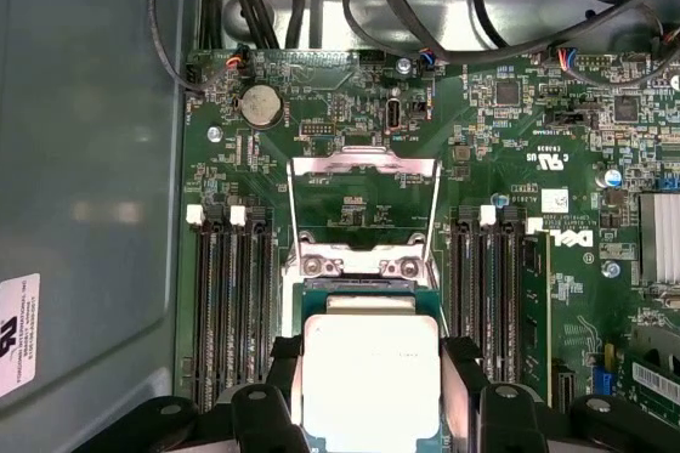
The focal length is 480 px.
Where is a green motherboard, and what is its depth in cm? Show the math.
Location: (545, 149)
Edges: (180, 230), (640, 230)
Span in pixels = 640 − 180 = 460 px
Real span ≈ 22.5 cm
Depth = focal length × real span / span in pixels = 480 × 22.5 / 460 = 23.5 cm
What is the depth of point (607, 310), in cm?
22.9
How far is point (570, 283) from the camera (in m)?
0.231
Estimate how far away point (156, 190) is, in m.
0.217
